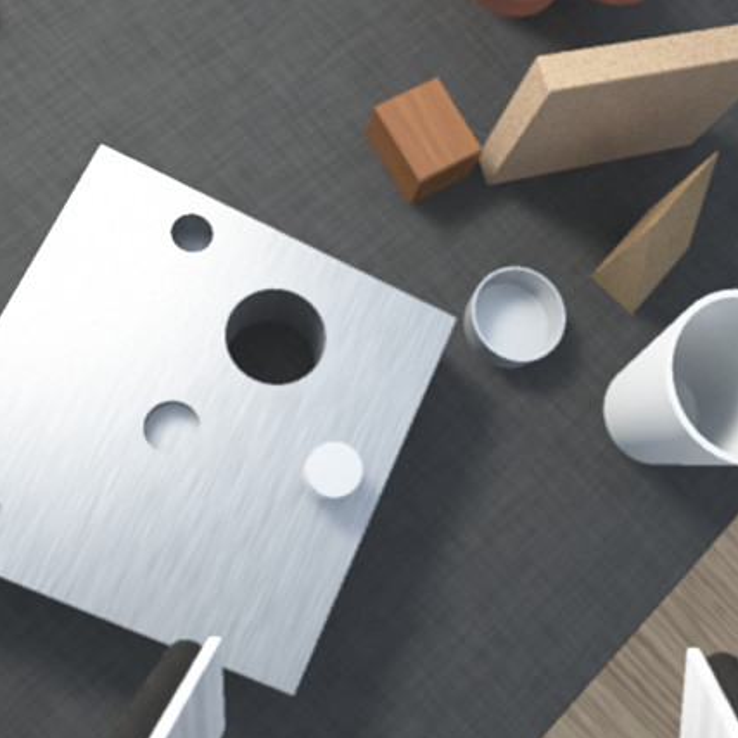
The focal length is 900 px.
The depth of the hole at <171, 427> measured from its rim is 0.01 m.
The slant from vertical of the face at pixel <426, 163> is 89 degrees.
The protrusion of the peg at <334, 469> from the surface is 0.02 m.
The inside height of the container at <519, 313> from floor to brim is 0.02 m.
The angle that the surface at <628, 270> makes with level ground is 90 degrees.
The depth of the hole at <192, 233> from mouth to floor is 0.02 m.
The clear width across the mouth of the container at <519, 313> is 0.05 m.
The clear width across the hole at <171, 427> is 0.02 m.
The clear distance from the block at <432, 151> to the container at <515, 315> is 0.06 m.
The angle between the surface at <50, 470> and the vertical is 90 degrees.
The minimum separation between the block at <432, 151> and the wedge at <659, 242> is 0.09 m.
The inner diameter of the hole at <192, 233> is 0.02 m.
